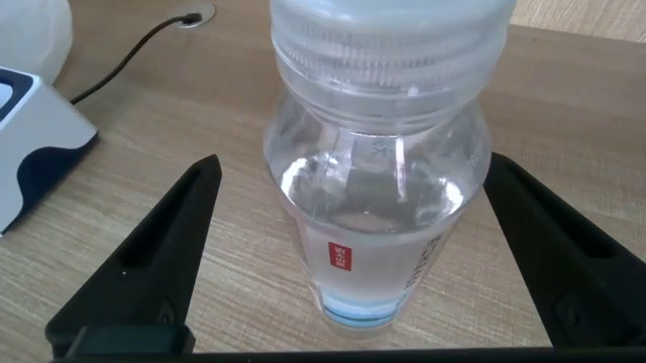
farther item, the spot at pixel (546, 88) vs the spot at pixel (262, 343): spot at pixel (546, 88)
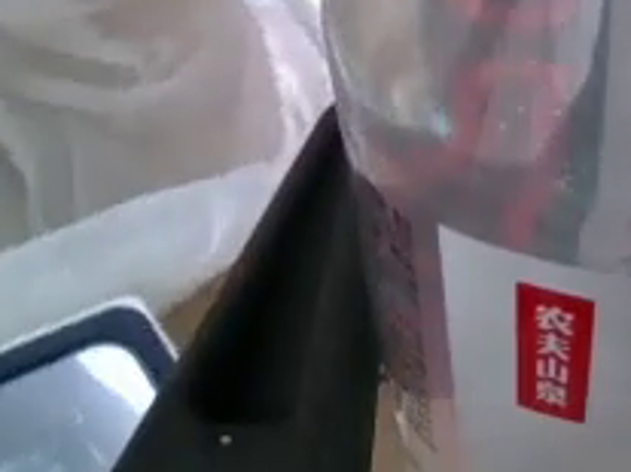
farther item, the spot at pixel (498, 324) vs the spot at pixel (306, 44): spot at pixel (306, 44)
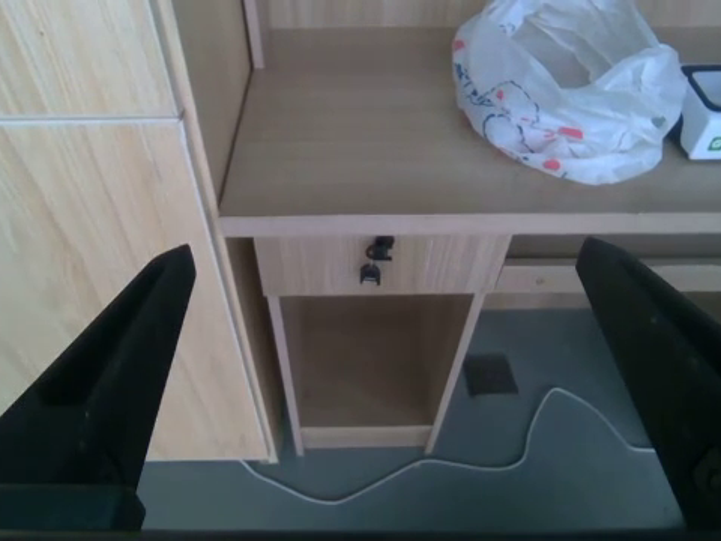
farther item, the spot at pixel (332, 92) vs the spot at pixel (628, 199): spot at pixel (332, 92)
